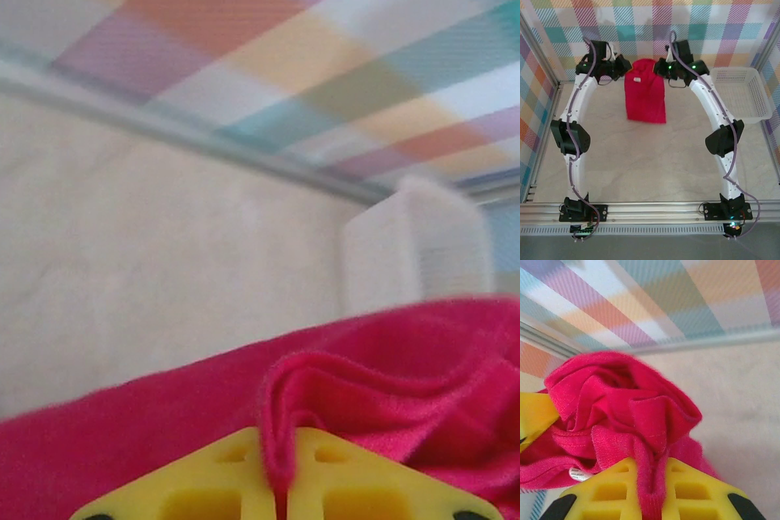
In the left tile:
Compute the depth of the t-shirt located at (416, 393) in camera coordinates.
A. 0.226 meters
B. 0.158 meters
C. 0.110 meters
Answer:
C. 0.110 meters
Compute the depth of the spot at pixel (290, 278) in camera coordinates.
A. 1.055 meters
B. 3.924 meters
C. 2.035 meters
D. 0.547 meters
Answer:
D. 0.547 meters
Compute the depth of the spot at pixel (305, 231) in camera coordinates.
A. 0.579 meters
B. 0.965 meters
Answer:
A. 0.579 meters
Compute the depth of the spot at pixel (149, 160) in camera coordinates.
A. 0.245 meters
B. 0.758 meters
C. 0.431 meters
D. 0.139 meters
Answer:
C. 0.431 meters
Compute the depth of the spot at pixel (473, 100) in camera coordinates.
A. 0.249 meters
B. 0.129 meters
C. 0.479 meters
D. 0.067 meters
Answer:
C. 0.479 meters
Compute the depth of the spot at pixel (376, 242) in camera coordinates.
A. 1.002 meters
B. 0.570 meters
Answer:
B. 0.570 meters
